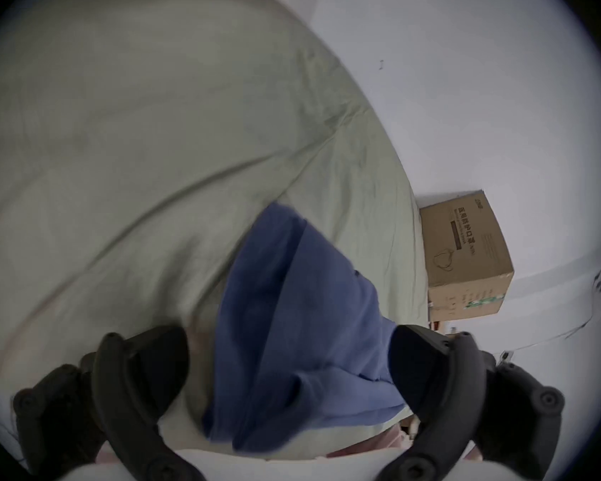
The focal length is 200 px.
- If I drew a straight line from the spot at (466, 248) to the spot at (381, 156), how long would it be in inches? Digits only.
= 31.9
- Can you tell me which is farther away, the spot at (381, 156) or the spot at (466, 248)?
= spot at (466, 248)
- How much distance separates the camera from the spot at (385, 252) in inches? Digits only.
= 12.0
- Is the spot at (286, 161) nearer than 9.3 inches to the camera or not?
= Yes
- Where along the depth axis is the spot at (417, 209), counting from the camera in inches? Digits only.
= 42.2
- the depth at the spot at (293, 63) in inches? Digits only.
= 8.8
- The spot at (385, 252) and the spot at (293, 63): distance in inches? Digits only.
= 12.7
